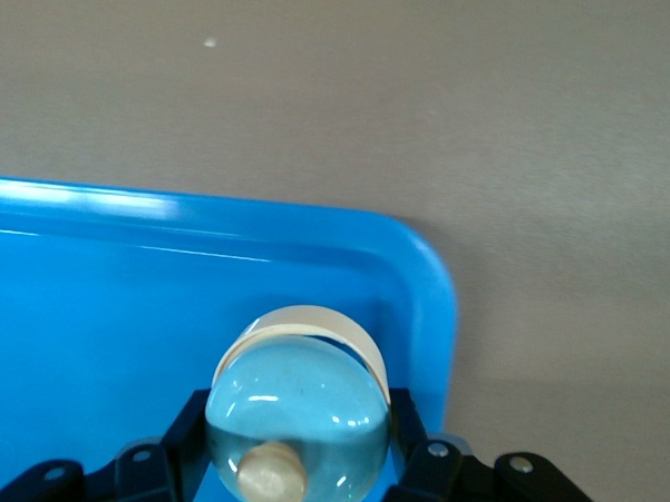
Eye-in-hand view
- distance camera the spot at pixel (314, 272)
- About 0.181 metres.
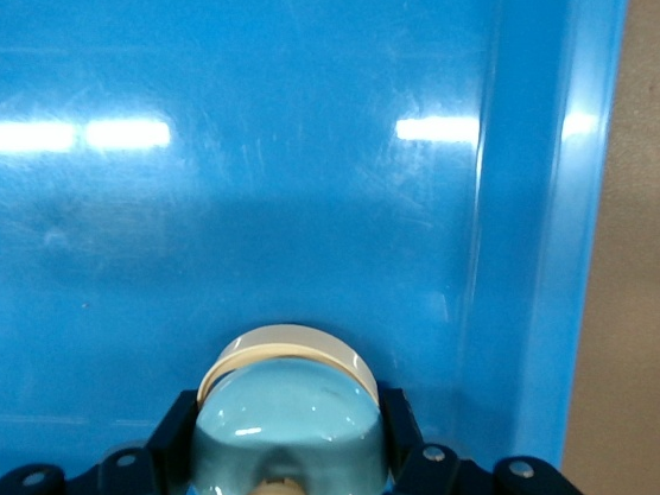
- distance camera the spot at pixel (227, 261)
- About 0.158 metres.
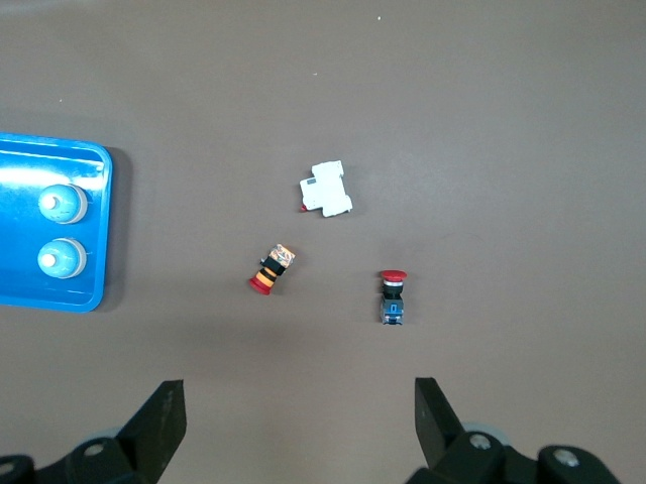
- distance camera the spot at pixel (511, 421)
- About 0.621 metres.
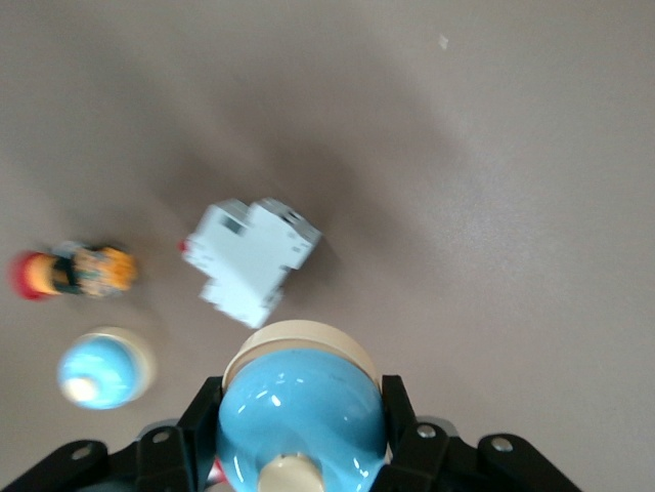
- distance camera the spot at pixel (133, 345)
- About 0.320 metres.
